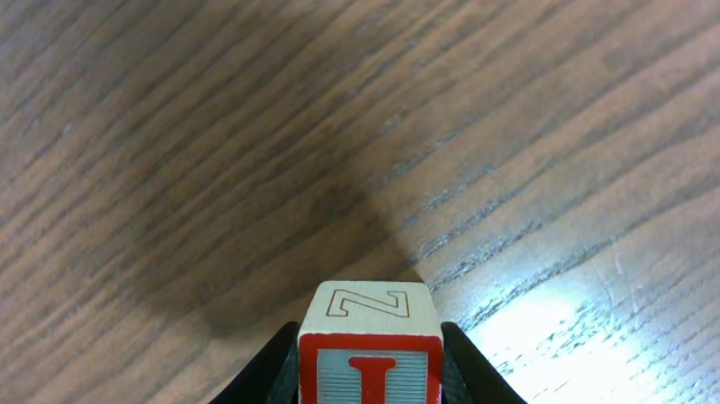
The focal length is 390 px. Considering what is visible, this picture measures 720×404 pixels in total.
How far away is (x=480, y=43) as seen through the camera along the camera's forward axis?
3.86 inches

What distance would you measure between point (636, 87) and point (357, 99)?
0.072 meters

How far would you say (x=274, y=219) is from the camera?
0.107 metres

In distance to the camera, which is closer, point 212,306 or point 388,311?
point 388,311

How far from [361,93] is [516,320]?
76 mm

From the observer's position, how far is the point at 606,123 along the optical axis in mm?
99

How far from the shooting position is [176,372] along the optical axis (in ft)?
0.377

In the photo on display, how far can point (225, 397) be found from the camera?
0.195ft

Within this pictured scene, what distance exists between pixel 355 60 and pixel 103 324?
0.343ft

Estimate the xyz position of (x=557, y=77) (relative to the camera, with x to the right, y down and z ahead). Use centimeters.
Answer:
(5.1, -3.2, 9.8)

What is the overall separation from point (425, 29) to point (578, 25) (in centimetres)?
3.8

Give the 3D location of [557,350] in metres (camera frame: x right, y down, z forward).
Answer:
(0.056, 0.042, 0.109)

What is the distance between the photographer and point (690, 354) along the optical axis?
0.107 metres

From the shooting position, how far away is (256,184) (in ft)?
0.347

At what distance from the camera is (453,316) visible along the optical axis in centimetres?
10.8

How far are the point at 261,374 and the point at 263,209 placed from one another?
1.94 inches

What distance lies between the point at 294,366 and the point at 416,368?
2.5cm

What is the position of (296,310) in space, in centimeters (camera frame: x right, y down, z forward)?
(-1.8, 3.1, 11.0)

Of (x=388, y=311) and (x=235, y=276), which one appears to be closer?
(x=388, y=311)

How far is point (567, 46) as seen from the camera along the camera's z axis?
0.318ft
